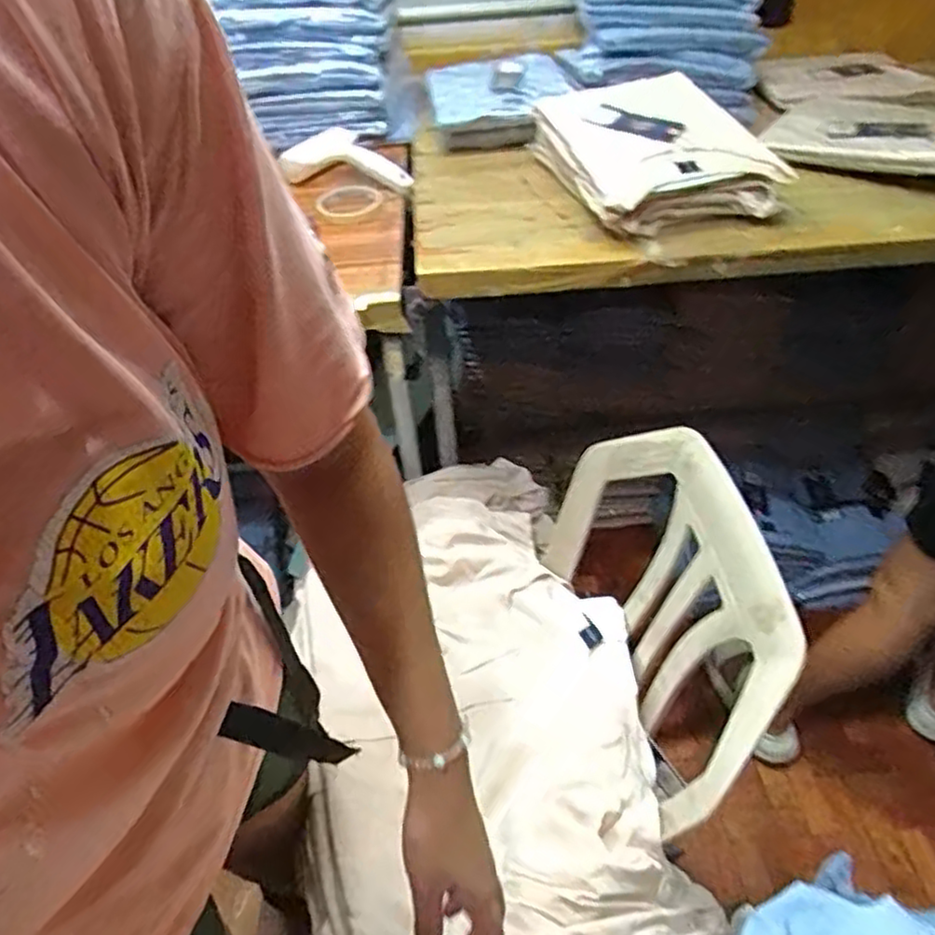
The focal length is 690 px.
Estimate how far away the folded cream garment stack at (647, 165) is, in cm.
86.2
